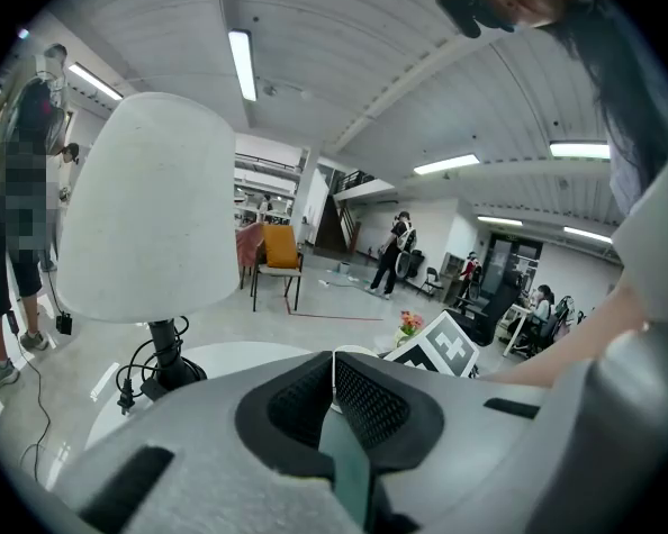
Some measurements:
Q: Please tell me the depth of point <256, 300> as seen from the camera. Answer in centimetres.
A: 179.9
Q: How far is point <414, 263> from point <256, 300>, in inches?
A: 162.0
